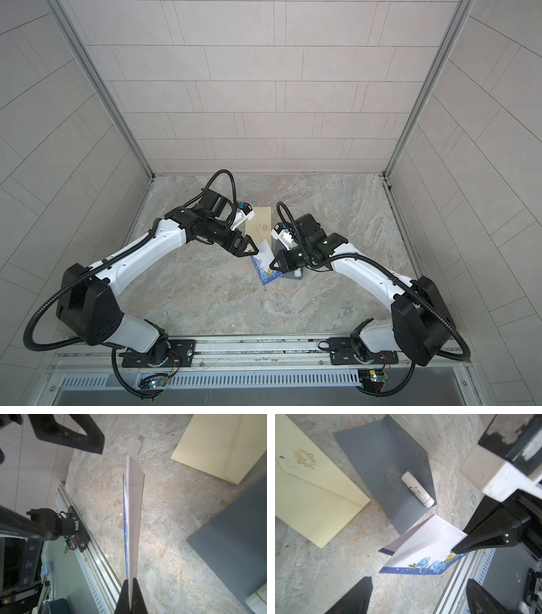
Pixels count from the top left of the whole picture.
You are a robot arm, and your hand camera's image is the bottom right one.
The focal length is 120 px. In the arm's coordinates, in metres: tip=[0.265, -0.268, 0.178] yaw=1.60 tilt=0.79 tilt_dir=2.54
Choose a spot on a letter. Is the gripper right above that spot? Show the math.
Letter: at (426, 548)
Going straight down, the gripper lands at: (396, 567)
Offset right in the picture ≈ 0.028 m
Offset up in the picture ≈ 0.020 m
Picture right, in the arm's axes = (cos(yaw), sin(yaw)) = (cos(1.60), sin(1.60)) = (-0.029, 1.000)
Picture up, in the arm's axes = (-sin(yaw), cos(yaw)) = (-1.000, -0.029)
Move = offset right × picture right + offset up × picture up = 0.028 × (-0.029, 1.000) + 0.020 × (-1.000, -0.029) = (-0.021, 0.027) m
New position = tip + move = (0.265, -0.268) + (-0.021, 0.027) = (0.244, -0.241) m
Length of the move = √((-0.021)² + 0.027²) = 0.034 m
Lined up (within 0.02 m)? 0.034 ≥ 0.02, so no
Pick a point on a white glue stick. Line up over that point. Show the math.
White glue stick: at (418, 489)
Going straight down, the gripper lands at: (396, 567)
Offset right in the picture ≈ 0.087 m
Offset up in the picture ≈ 0.130 m
Picture right, in the arm's axes = (cos(yaw), sin(yaw)) = (cos(1.60), sin(1.60)) = (-0.029, 1.000)
Picture up, in the arm's axes = (-sin(yaw), cos(yaw)) = (-1.000, -0.029)
Move = offset right × picture right + offset up × picture up = 0.087 × (-0.029, 1.000) + 0.130 × (-1.000, -0.029) = (-0.133, 0.083) m
New position = tip + move = (0.265, -0.268) + (-0.133, 0.083) = (0.132, -0.185) m
Length of the move = √((-0.133)² + 0.083²) = 0.157 m
Lined up already (within 0.02 m)? 0.157 ≥ 0.02, so no
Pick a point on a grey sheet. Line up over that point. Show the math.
Grey sheet: at (383, 464)
Going straight down, the gripper lands at: (396, 567)
Offset right in the picture ≈ 0.009 m (measured parallel to the ground, though from here the point appears left of the landing spot)
Offset up in the picture ≈ 0.173 m
Picture right, in the arm's axes = (cos(yaw), sin(yaw)) = (cos(1.60), sin(1.60)) = (-0.029, 1.000)
Picture up, in the arm's axes = (-sin(yaw), cos(yaw)) = (-1.000, -0.029)
Move = offset right × picture right + offset up × picture up = 0.009 × (-0.029, 1.000) + 0.173 × (-1.000, -0.029) = (-0.173, 0.004) m
New position = tip + move = (0.265, -0.268) + (-0.173, 0.004) = (0.092, -0.264) m
Length of the move = √((-0.173)² + 0.004²) = 0.173 m
Lined up already (within 0.02 m)? 0.173 ≥ 0.02, so no
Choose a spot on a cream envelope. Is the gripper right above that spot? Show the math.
Cream envelope: at (300, 483)
Going straight down, the gripper lands at: (396, 567)
Offset right in the picture ≈ -0.117 m
Offset up in the picture ≈ 0.109 m
Picture right, in the arm's axes = (cos(yaw), sin(yaw)) = (cos(1.60), sin(1.60)) = (-0.029, 1.000)
Picture up, in the arm's axes = (-sin(yaw), cos(yaw)) = (-1.000, -0.029)
Move = offset right × picture right + offset up × picture up = -0.117 × (-0.029, 1.000) + 0.109 × (-1.000, -0.029) = (-0.106, -0.120) m
New position = tip + move = (0.265, -0.268) + (-0.106, -0.120) = (0.159, -0.388) m
Length of the move = √((-0.106)² + (-0.120)²) = 0.160 m
Lined up (within 0.02 m)? 0.160 ≥ 0.02, so no
